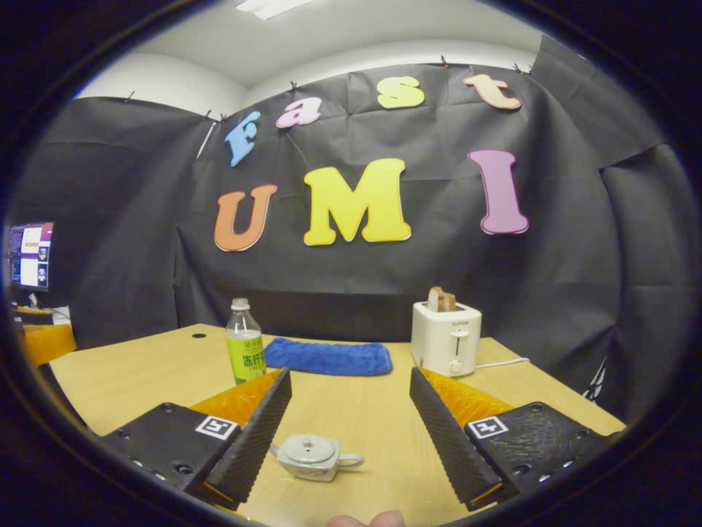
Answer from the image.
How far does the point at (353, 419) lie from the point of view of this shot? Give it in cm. 29.0 centimetres
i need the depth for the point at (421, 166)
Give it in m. 0.680 metres
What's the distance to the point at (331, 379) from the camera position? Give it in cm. 44.5 centimetres
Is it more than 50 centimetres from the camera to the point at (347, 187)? Yes
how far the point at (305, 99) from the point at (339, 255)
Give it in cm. 98.8 centimetres
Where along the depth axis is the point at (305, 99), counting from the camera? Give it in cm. 91.6 centimetres
